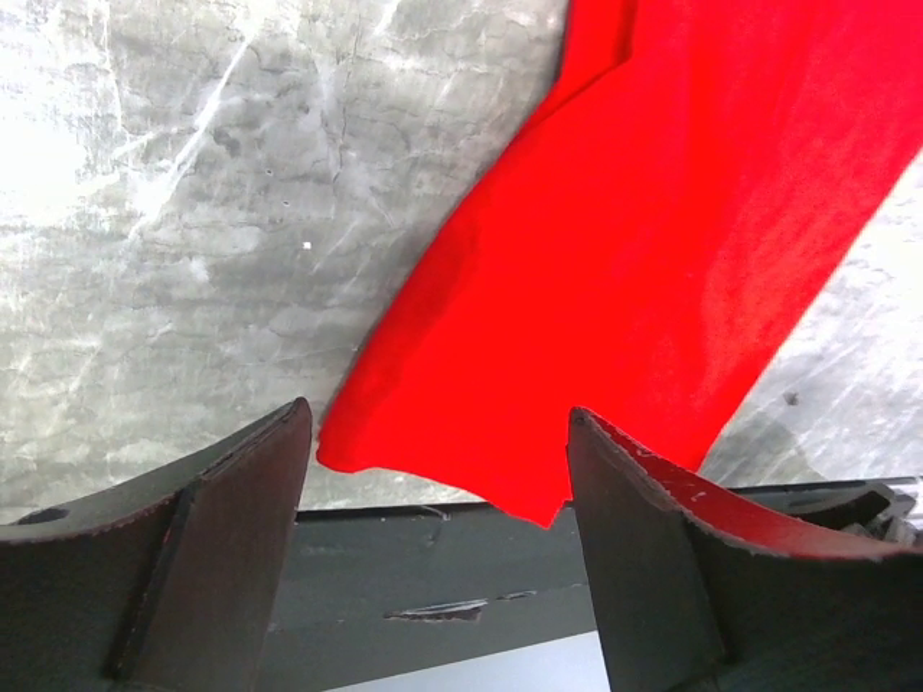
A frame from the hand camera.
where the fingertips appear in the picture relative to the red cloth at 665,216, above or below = below
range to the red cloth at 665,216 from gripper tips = 14.9 cm
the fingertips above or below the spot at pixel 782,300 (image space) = below
